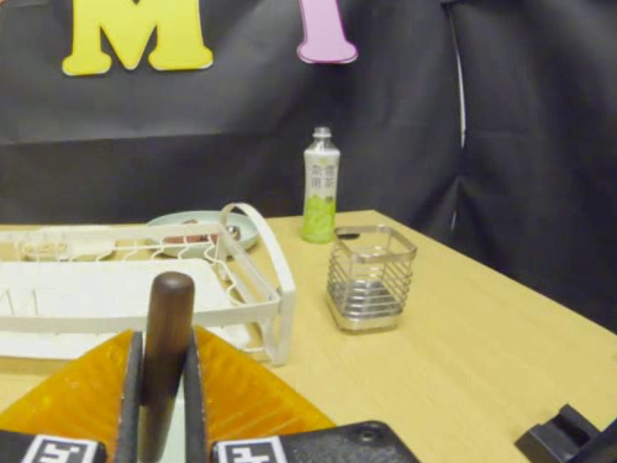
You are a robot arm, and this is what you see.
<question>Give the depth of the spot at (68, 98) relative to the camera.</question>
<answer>I'd estimate 27.1 in.</answer>
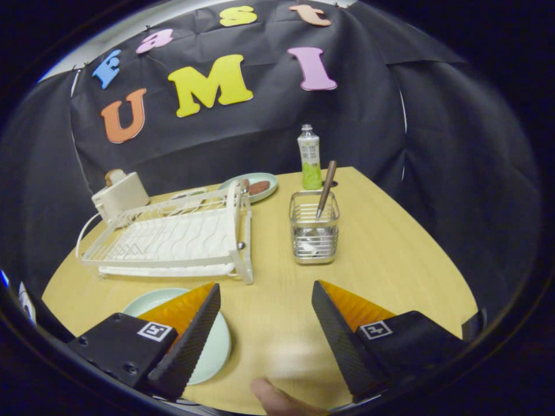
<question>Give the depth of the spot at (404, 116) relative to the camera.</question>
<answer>I'd estimate 25.2 in.</answer>
